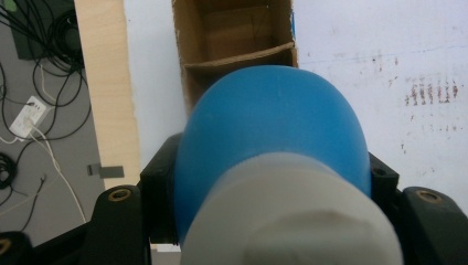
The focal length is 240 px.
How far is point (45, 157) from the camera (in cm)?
115.0
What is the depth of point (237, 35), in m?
0.354
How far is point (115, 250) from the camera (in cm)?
6.1
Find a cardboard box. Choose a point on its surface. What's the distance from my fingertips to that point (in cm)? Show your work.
Where the fingertips would meet: pixel (254, 148), depth ≈ 11.4 cm
Cardboard box: pixel (234, 34), depth ≈ 35.4 cm
Ahead = object depth - fingertip depth = 35.4 - 11.4 = 24.0 cm
Right of the fingertips ≈ -0.9 cm
Down from the fingertips ≈ -15.3 cm
Total distance = √(ahead² + right² + down²) = √(24.0² + (-0.9)² + (-15.3)²) = 28.5 cm
